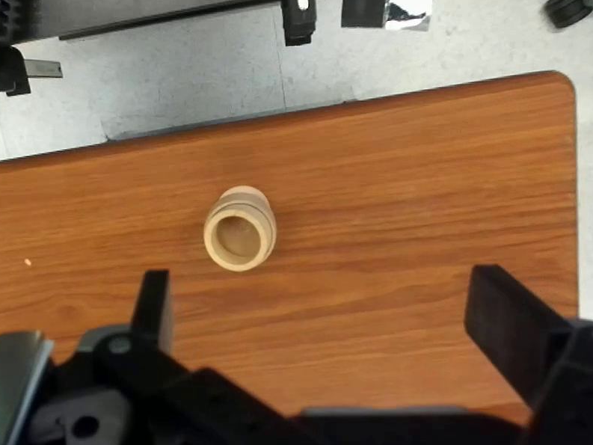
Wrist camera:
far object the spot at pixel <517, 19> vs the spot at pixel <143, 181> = The spot at pixel <517, 19>.
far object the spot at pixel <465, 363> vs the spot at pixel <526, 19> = The spot at pixel <526, 19>.
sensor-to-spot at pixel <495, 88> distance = 15.1 in.
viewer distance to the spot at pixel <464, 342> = 16.9 in.
